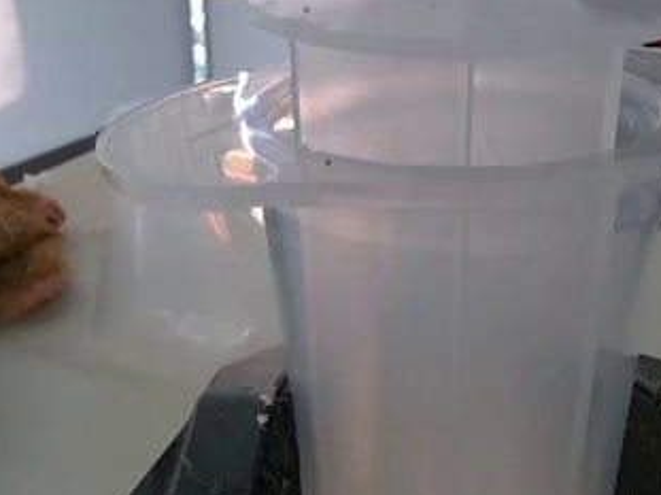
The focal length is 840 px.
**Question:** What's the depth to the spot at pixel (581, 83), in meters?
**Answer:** approx. 0.067 m

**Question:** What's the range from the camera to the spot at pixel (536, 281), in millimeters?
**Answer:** approx. 69 mm

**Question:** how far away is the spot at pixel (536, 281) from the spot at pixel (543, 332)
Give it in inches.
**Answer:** approx. 0.2 in

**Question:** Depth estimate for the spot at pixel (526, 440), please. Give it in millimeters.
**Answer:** approx. 76 mm

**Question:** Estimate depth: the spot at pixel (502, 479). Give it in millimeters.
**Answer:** approx. 77 mm

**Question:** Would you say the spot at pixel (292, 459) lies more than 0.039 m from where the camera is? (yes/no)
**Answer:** yes

